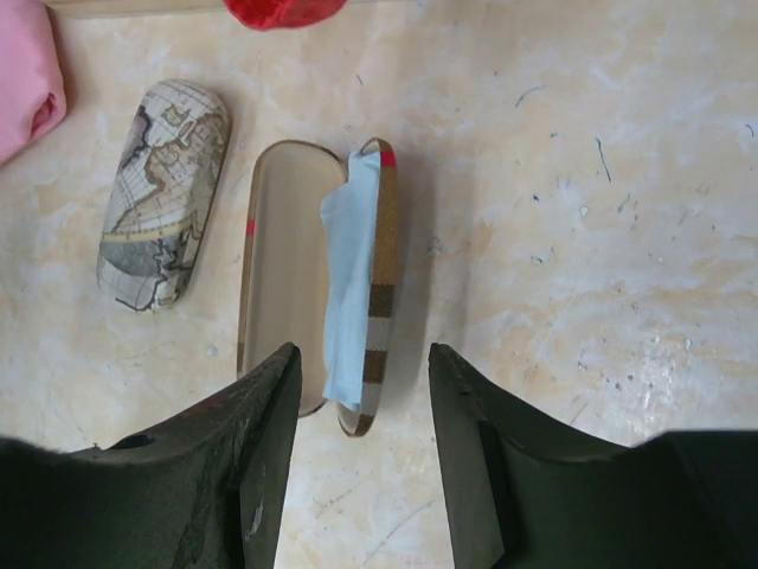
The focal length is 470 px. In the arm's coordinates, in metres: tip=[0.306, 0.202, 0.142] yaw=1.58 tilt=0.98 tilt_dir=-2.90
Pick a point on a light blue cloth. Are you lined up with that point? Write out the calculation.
Light blue cloth: pixel (348, 208)
Where the gripper would land, going straight down: (442, 337)
Error right in the picture ≈ -0.051 m
Error up in the picture ≈ 0.075 m
Picture right, in the arm's axes = (cos(yaw), sin(yaw)) = (cos(1.58), sin(1.58)) = (-0.009, 1.000)
Picture up, in the arm's axes = (-sin(yaw), cos(yaw)) = (-1.000, -0.009)
Move = error right × picture right + error up × picture up = -0.051 × (-0.009, 1.000) + 0.075 × (-1.000, -0.009) = (-0.075, -0.052) m
Target = tip + move = (0.306, 0.202) + (-0.075, -0.052) = (0.231, 0.150) m
Distance to move = √((-0.075)² + (-0.052)²) = 0.091 m
Lined up (within 0.02 m)? 0.091 ≥ 0.02, so no
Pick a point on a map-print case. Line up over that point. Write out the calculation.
Map-print case: pixel (172, 159)
Where the gripper would land, going straight down: (442, 337)
Error right in the picture ≈ -0.165 m
Error up in the picture ≈ 0.112 m
Picture right, in the arm's axes = (cos(yaw), sin(yaw)) = (cos(1.58), sin(1.58)) = (-0.009, 1.000)
Picture up, in the arm's axes = (-sin(yaw), cos(yaw)) = (-1.000, -0.009)
Move = error right × picture right + error up × picture up = -0.165 × (-0.009, 1.000) + 0.112 × (-1.000, -0.009) = (-0.111, -0.166) m
Target = tip + move = (0.306, 0.202) + (-0.111, -0.166) = (0.195, 0.036) m
Distance to move = √((-0.111)² + (-0.166)²) = 0.200 m
Already lined up (within 0.02 m)? 0.200 ≥ 0.02, so no
